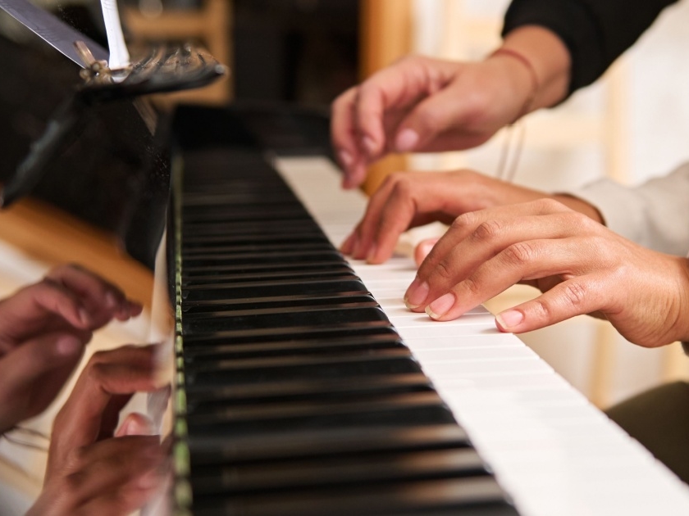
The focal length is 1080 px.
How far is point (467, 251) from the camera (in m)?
0.526
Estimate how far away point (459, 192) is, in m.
0.714
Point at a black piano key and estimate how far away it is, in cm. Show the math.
Position in the image: (338, 470)
Opposite edges: (190, 478), (483, 462)
Size in the image = √((483 - 190)² + (478 - 462)²) = 293 px
True size ≈ 10.2 cm
Distance = focal length · true size / size in the image = 1080 · 10.2 / 293 = 37.6 cm
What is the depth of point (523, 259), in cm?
51.0
